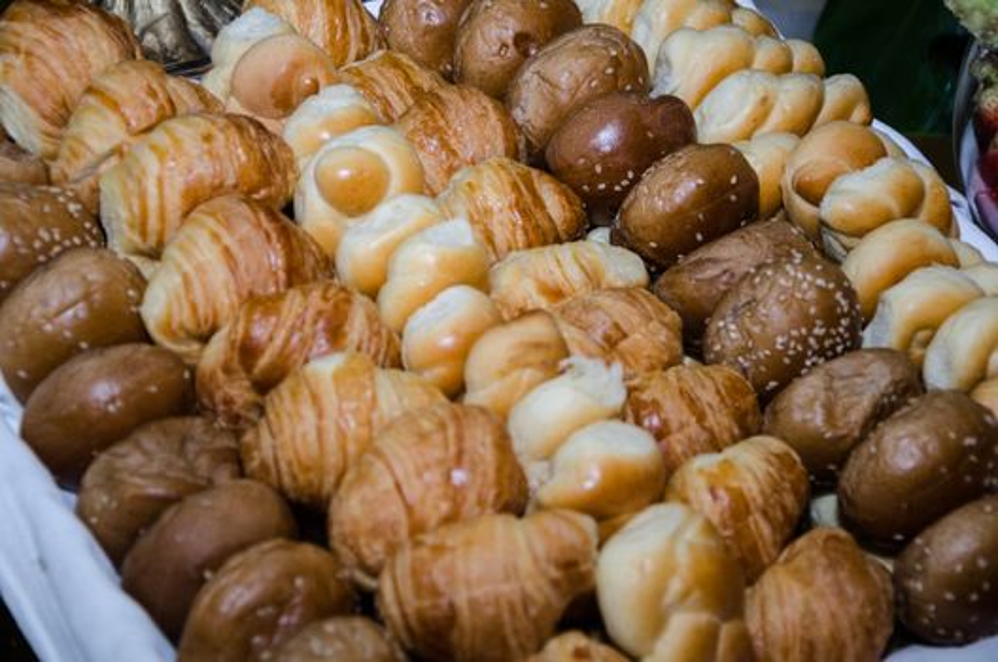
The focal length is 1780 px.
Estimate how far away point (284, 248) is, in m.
0.82
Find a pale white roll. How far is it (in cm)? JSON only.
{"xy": [605, 471], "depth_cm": 72.3}
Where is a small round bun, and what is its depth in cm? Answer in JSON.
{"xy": [687, 203], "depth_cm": 86.1}
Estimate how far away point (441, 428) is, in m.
0.74
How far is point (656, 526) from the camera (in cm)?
70.5
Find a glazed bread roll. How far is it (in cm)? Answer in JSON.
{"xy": [286, 345], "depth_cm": 78.7}
